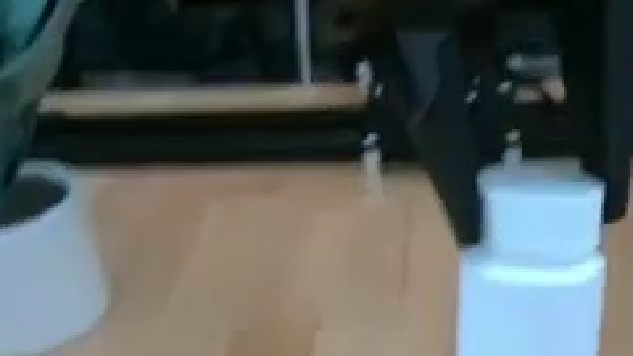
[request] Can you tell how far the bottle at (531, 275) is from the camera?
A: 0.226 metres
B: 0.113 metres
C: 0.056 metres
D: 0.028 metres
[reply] A: 0.226 metres
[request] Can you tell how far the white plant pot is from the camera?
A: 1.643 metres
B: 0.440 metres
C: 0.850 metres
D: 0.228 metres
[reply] B: 0.440 metres
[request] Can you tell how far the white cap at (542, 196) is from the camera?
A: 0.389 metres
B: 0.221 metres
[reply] B: 0.221 metres
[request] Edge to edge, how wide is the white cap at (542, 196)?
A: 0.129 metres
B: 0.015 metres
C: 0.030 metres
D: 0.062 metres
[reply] C: 0.030 metres
